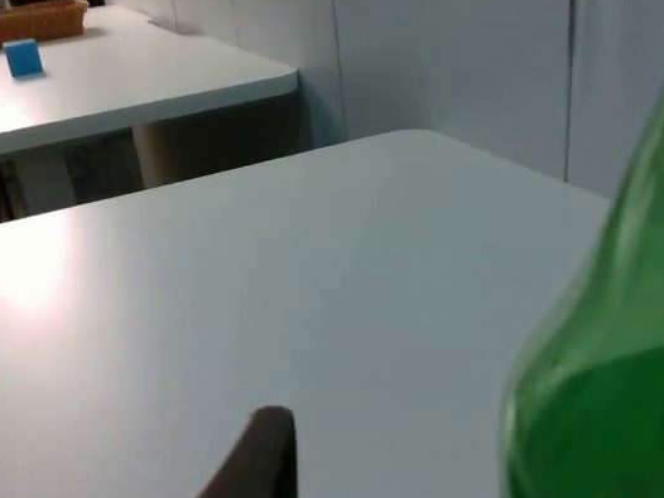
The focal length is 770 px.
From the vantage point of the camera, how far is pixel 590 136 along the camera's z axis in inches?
21.14

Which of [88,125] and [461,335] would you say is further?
[88,125]

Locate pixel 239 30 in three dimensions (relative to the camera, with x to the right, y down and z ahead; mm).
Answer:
(-146, -344, 1216)

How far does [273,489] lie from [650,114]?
44.8cm

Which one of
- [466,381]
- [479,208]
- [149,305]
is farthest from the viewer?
[479,208]

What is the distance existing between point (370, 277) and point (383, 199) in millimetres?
132

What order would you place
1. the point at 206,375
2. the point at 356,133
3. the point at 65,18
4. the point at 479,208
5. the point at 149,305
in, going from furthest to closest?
the point at 65,18 → the point at 356,133 → the point at 479,208 → the point at 149,305 → the point at 206,375

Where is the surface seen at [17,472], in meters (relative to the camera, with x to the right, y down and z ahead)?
(-0.135, 0.096, 0.332)

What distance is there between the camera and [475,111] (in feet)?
2.176

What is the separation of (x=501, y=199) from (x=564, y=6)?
0.454 ft

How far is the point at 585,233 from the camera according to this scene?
0.497 metres

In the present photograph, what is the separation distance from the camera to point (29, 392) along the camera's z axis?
389 millimetres

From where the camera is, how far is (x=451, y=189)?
59.4 cm

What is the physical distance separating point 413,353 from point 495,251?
12.8 cm

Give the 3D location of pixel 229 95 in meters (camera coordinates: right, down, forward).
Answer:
(-0.136, -0.203, 1.014)

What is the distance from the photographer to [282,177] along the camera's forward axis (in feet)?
2.167

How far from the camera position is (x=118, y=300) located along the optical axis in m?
0.473

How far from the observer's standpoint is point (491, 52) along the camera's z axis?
0.621 metres

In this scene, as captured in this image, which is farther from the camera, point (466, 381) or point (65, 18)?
point (65, 18)

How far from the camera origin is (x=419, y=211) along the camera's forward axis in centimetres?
56.0

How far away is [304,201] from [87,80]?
26.79 inches

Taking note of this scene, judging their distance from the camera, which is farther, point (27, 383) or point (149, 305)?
point (149, 305)

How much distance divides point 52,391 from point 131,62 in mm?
957
